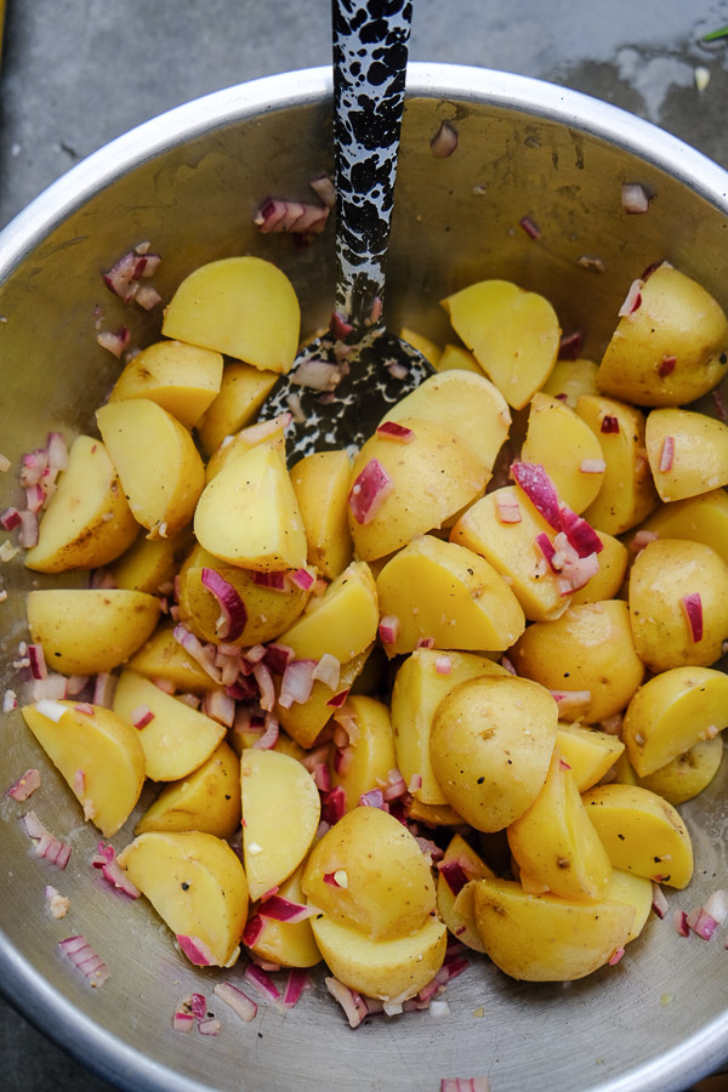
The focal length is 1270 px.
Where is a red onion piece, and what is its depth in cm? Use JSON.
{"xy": [226, 606], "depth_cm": 35.5}
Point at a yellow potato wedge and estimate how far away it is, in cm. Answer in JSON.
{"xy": [422, 707], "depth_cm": 35.9}
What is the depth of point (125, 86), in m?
0.473
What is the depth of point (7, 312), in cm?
35.3
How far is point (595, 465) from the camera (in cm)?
37.7
